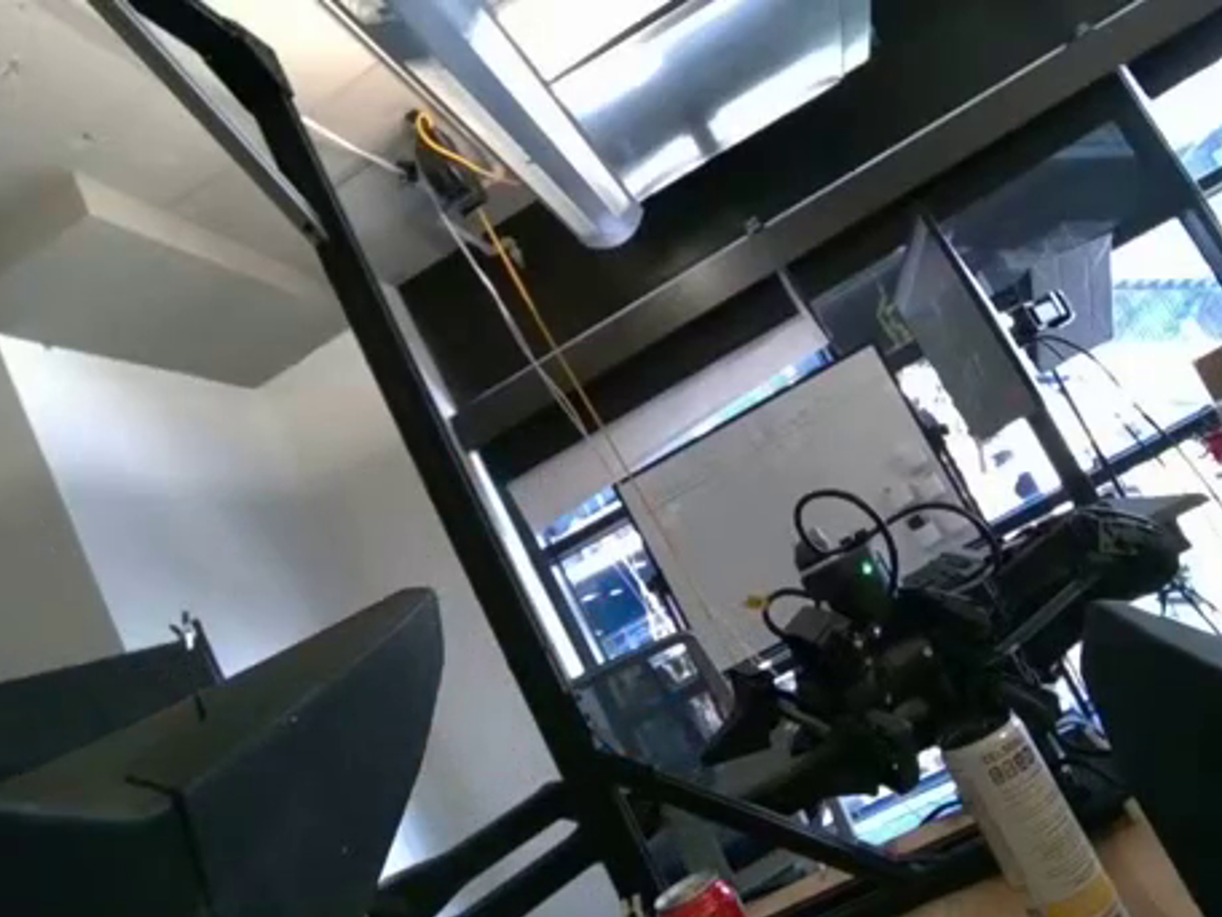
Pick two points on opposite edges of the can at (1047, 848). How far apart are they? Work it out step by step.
Real span ≈ 5.4 cm
Endpoints: (1005, 872), (1080, 830)
Apparent span = √((1080 − 1005)² + (872 − 830)²) = 86 px
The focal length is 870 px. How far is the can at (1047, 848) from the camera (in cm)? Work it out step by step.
Depth = focal length × real span ÷ apparent span = 870 × 5.4 ÷ 86 = 54.6 cm
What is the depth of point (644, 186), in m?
2.96
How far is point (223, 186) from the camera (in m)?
2.44
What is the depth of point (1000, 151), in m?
3.15
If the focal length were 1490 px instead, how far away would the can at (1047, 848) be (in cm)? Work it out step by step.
Depth = focal length × real span ÷ apparent span = 1490 × 5.4 ÷ 86 = 93.6 cm
